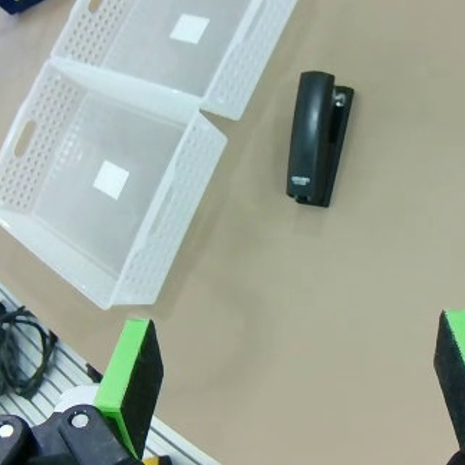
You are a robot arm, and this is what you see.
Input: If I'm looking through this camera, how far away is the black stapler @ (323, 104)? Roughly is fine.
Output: 45 cm
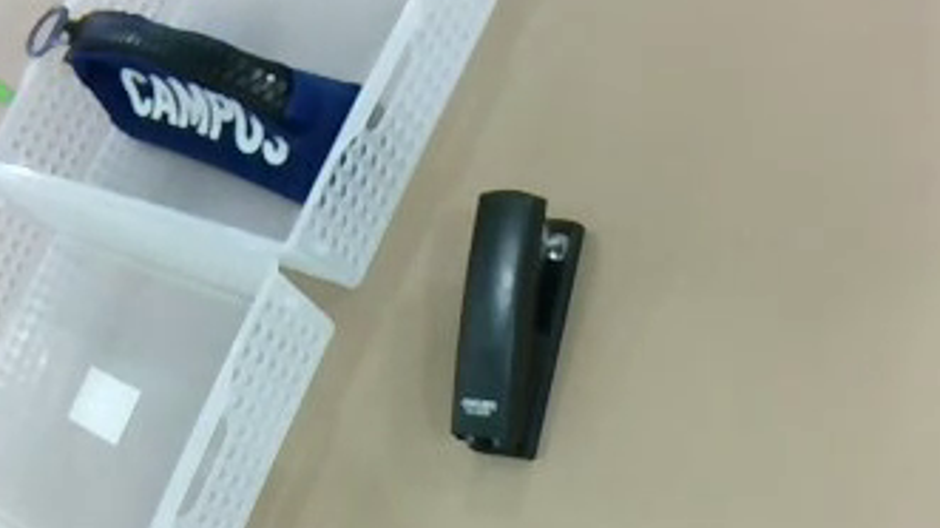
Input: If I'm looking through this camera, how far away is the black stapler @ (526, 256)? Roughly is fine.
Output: 45 cm
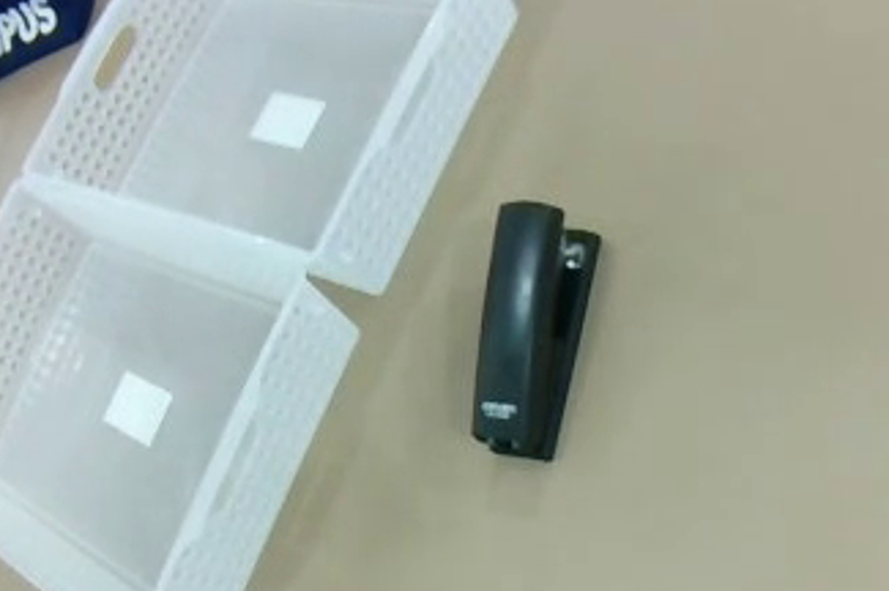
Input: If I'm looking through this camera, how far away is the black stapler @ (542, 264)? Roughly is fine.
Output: 45 cm
